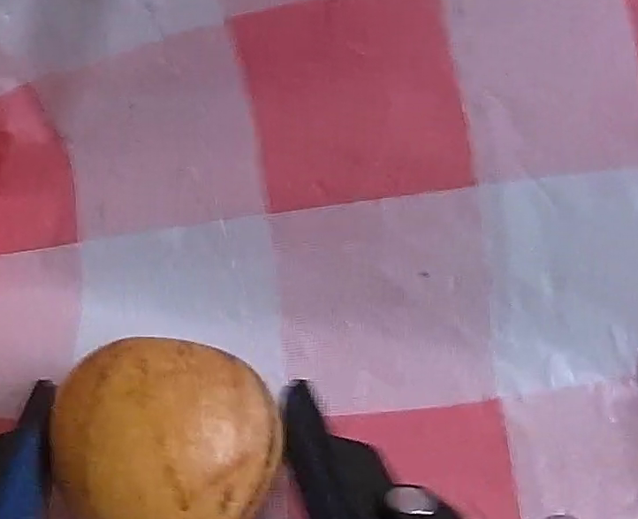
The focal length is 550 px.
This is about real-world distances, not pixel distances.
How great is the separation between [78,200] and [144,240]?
25 mm

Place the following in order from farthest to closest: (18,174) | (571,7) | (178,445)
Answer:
(18,174), (571,7), (178,445)

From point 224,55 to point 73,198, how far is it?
0.06 metres

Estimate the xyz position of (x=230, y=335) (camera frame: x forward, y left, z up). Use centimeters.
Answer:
(14.0, 2.3, -2.0)

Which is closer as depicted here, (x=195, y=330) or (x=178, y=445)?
(x=178, y=445)

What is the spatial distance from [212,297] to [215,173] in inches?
1.31

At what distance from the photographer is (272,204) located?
0.471 feet

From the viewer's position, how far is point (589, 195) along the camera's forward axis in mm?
135

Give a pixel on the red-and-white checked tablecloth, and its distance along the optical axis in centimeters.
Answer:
[345,99], 13.6 centimeters

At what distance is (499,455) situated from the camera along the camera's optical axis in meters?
0.12

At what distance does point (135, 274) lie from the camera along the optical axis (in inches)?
5.79

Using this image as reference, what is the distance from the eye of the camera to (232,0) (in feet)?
0.40

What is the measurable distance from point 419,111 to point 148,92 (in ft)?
0.23

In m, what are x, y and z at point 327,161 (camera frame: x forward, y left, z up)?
(0.141, -0.003, 0.025)

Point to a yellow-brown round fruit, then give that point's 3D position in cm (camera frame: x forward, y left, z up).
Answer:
(164,448), at (8.6, 2.5, -3.2)

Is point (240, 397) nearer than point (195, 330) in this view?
Yes

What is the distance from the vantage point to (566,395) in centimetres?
13.4

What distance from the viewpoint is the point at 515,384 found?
136 mm

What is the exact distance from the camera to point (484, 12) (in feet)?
0.41
